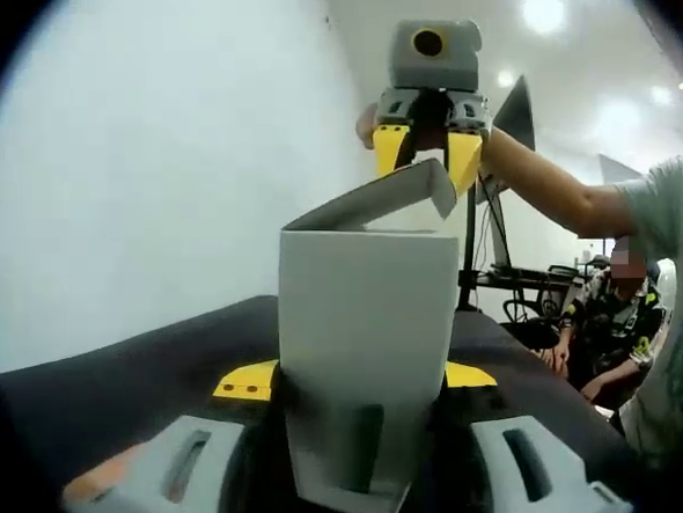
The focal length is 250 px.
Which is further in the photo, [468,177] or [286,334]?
[468,177]

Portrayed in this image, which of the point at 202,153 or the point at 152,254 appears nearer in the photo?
the point at 152,254

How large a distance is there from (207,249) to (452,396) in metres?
0.568

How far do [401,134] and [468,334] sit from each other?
1.480 ft

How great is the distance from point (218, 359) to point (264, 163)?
0.614 metres

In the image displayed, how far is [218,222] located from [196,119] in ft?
0.840

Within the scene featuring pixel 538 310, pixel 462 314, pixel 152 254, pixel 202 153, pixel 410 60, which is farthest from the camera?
pixel 538 310

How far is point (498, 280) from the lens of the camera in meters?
0.648

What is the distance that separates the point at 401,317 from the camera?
3.06 inches

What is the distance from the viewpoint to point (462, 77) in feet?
0.436

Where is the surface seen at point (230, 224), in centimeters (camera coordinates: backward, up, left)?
(-59.2, 8.4, 29.0)

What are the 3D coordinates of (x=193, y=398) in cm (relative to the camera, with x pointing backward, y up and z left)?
(-19.2, -15.1, 15.9)

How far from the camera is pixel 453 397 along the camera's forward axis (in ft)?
0.232

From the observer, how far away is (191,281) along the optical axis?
0.462 meters

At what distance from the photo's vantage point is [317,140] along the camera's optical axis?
3.739ft

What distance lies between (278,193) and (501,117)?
2.914 ft

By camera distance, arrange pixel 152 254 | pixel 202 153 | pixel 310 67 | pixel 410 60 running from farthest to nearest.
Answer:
pixel 310 67 → pixel 202 153 → pixel 152 254 → pixel 410 60

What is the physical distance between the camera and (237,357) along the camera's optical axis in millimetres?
311

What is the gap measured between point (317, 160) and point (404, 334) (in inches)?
47.74

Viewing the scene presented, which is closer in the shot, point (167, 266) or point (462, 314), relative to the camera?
point (167, 266)

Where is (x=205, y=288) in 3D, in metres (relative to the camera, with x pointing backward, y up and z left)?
(-0.506, -0.076, 0.319)

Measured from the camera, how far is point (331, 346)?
85 millimetres

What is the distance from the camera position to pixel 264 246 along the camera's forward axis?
0.766 meters
